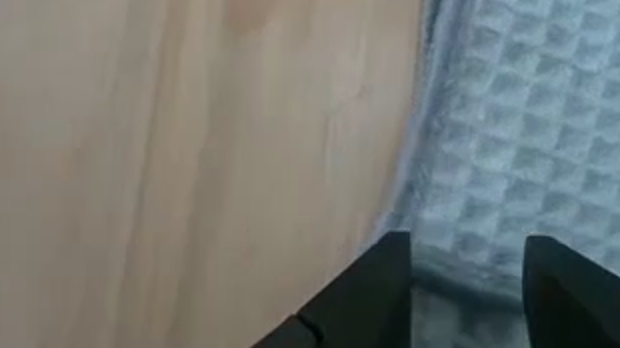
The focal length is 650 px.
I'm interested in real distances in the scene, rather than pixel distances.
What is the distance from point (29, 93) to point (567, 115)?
0.339ft

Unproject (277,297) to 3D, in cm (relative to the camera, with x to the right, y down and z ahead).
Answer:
(-0.6, 2.3, 12.2)

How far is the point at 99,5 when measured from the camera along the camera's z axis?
0.132 metres

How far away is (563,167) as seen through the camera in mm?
124

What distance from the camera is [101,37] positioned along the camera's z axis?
0.131 m

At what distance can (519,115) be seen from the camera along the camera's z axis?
0.126 metres

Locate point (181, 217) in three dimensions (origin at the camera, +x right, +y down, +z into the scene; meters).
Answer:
(-0.023, 0.008, 0.124)

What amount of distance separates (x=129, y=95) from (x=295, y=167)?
0.110 feet

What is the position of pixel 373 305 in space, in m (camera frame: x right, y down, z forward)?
(0.008, 0.016, 0.078)

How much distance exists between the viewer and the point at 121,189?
0.406ft

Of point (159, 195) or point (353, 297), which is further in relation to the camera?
point (159, 195)

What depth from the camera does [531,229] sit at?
120 mm

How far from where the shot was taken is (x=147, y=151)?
126mm

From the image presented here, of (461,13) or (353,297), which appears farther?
(461,13)

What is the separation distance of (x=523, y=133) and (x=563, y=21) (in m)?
0.027

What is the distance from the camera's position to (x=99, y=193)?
0.123 metres

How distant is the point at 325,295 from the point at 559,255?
35 mm

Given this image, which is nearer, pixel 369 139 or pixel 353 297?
pixel 353 297

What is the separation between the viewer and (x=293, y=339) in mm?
71

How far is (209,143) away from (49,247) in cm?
3.2
